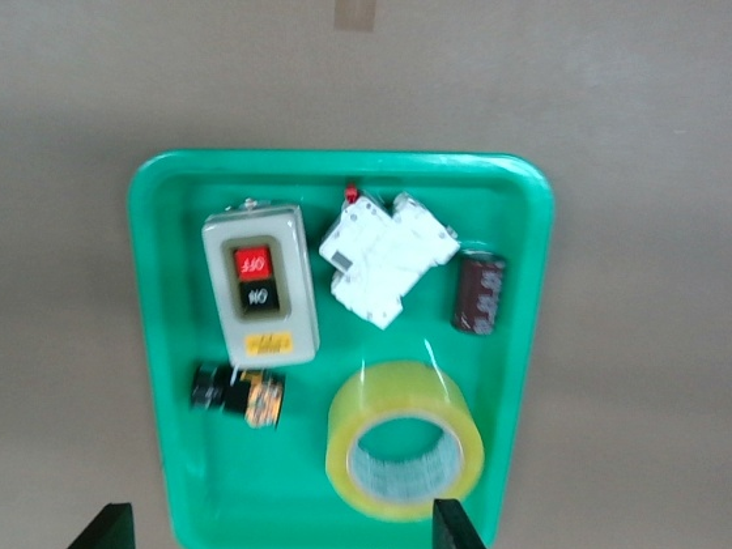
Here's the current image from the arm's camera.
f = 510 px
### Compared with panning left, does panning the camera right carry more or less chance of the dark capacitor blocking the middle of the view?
more

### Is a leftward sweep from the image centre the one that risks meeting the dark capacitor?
no

